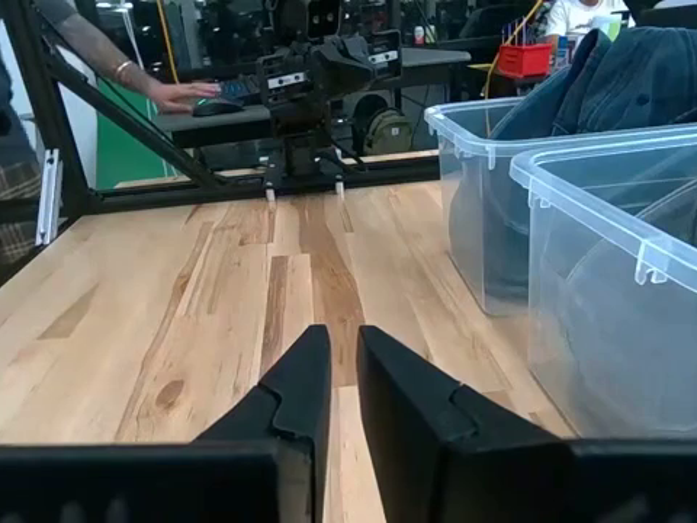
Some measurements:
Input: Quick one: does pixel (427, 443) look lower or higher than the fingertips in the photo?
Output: Lower
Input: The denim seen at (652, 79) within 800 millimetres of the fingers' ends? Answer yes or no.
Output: Yes
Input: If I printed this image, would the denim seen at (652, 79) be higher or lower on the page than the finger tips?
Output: Higher
